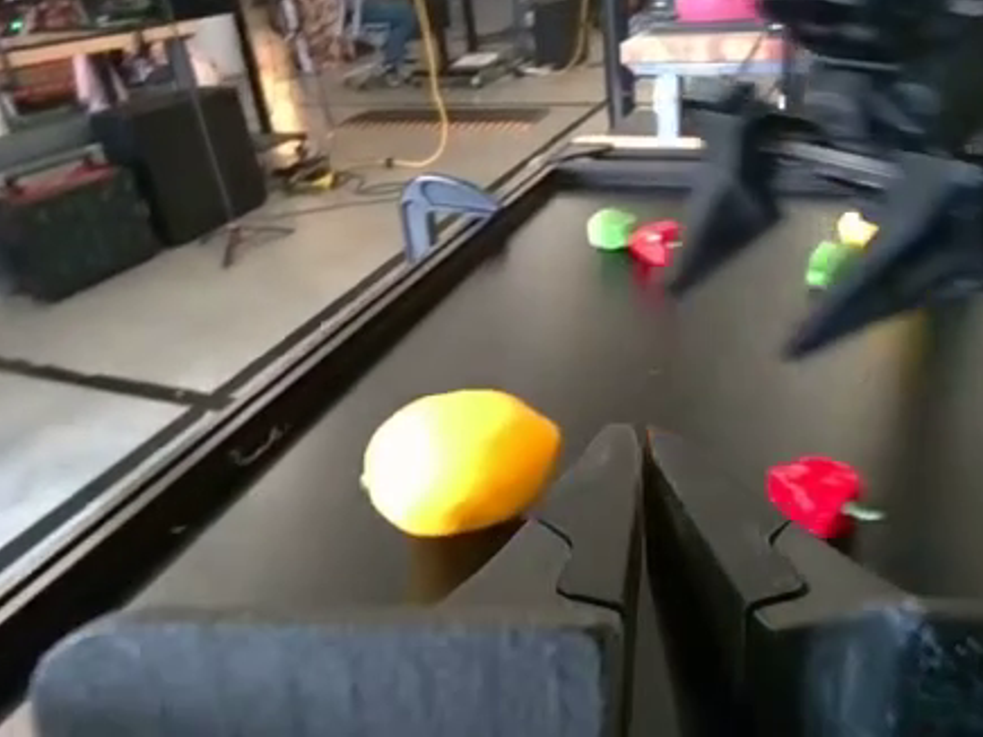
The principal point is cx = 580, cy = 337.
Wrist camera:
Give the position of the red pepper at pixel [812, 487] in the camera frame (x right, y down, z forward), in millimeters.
(92, 60, 289)
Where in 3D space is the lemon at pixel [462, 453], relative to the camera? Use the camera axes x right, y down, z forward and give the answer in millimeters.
(-45, 45, 286)
